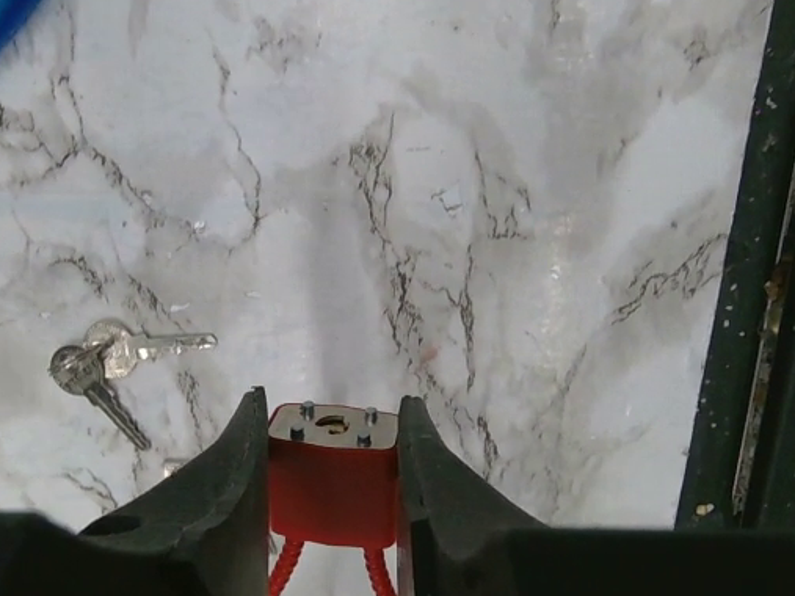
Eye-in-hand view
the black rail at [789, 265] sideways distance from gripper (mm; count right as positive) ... 143
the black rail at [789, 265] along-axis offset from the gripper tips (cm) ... 6
